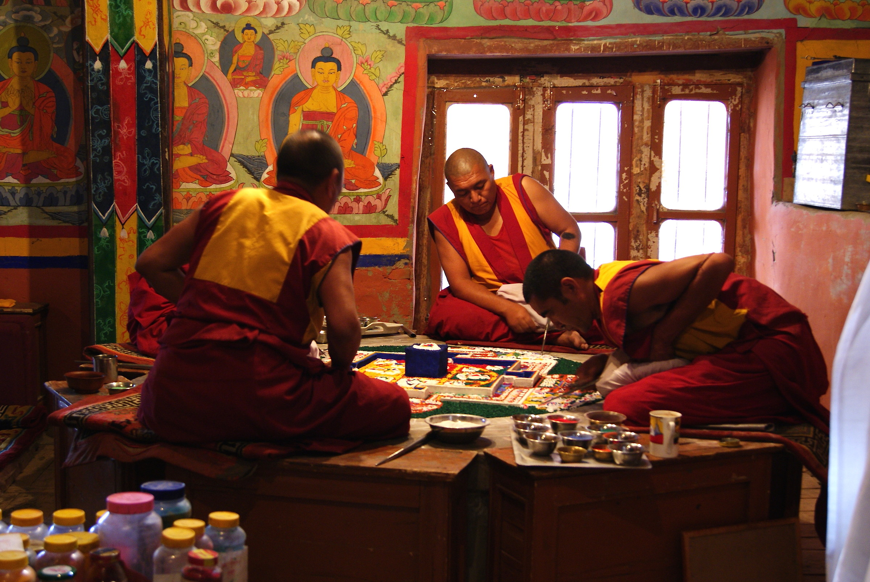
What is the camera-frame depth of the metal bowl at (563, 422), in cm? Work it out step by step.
Opposite edges: (550, 424), (580, 419)
Physical size across the view ≈ 7.8 cm
Size in the image = sqrt((580 - 550)^2 + (424 - 419)^2) = 30 px
Focal length ≈ 1260 px
Distance = focal length * physical size / size in the image = 1260 * 7.8 / 30 = 327.6 cm
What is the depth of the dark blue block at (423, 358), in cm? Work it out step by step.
Opposite edges: (405, 360), (447, 360)
Physical size across the view ≈ 13.4 cm
Size in the image = 447 - 405 = 42 px
Distance = focal length * physical size / size in the image = 1260 * 13.4 / 42 = 402.0 cm
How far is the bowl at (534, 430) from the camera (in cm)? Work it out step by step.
Opposite edges: (515, 430), (550, 429)
Physical size across the view ≈ 8.6 cm
Size in the image = sqrt((550 - 515)^2 + (430 - 429)^2) = 35 px
Distance = focal length * physical size / size in the image = 1260 * 8.6 / 35 = 309.6 cm
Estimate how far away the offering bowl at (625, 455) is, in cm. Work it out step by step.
Opposite edges: (612, 452), (643, 452)
Physical size across the view ≈ 7.4 cm
Size in the image = 643 - 612 = 31 px
Distance = focal length * physical size / size in the image = 1260 * 7.4 / 31 = 300.8 cm
